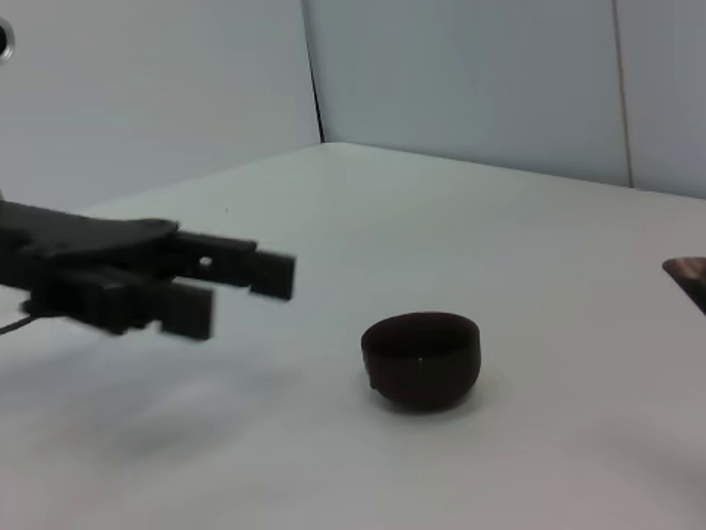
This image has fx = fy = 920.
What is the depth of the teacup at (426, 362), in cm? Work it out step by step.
Real span ≈ 5.3 cm
Edges: (363, 362), (480, 362)
Span in the image = 480 − 363 = 117 px
Distance = focal length × real span / span in the image = 920 × 5.3 / 117 = 41.7 cm
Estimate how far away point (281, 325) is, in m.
0.543
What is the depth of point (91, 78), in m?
0.868
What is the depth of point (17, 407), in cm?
50.0
